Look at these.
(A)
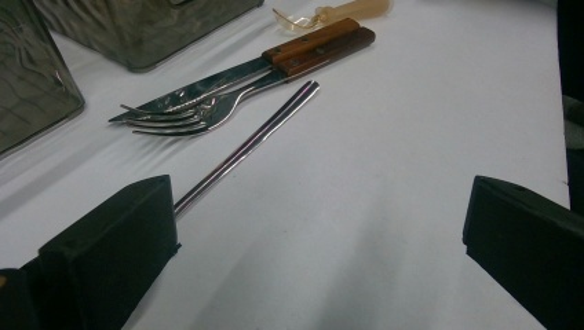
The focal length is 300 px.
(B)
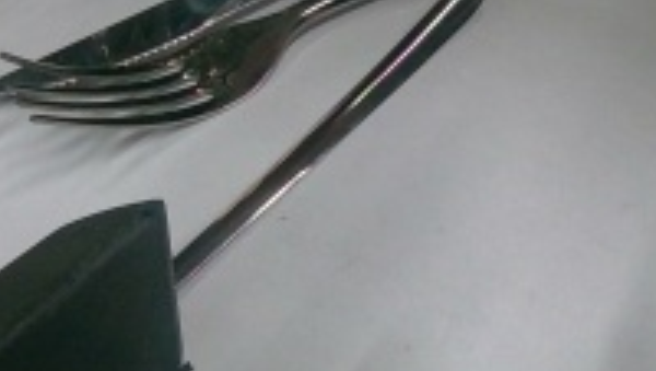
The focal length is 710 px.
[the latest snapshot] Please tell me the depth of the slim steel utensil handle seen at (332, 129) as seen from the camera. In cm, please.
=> 16.8cm
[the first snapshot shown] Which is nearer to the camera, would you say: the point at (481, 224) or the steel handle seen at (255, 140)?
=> the point at (481, 224)
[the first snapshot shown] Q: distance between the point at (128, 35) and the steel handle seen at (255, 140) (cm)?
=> 10.0cm
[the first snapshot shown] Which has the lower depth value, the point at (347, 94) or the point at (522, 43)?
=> the point at (347, 94)
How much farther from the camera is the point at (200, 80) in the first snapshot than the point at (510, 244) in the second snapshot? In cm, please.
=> 4.1cm
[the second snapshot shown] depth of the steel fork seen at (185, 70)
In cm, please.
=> 17.7cm
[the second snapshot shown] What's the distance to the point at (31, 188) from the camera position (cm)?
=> 16.0cm
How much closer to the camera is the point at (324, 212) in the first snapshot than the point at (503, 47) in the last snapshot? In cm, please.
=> 4.2cm
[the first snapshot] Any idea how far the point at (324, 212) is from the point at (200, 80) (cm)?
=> 11.4cm
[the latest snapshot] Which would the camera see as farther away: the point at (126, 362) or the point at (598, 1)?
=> the point at (598, 1)
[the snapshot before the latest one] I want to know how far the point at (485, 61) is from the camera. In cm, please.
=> 25.5cm
